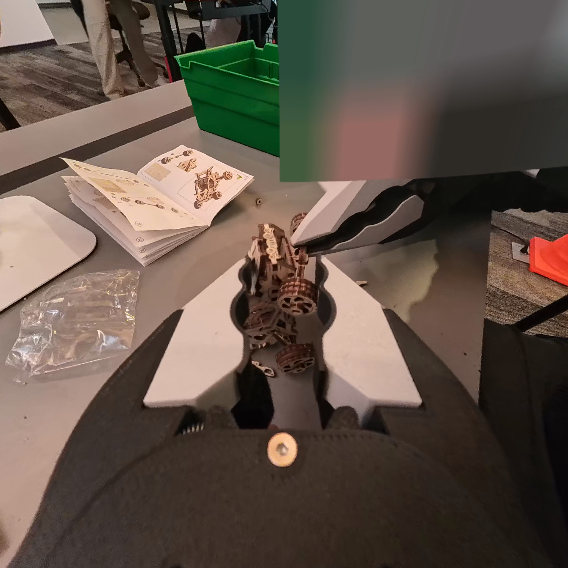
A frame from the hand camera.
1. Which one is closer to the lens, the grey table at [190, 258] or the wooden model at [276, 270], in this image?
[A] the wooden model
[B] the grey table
A
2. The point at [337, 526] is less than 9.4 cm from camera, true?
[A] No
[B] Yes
B
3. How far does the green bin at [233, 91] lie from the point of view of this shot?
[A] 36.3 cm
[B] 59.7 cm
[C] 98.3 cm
A
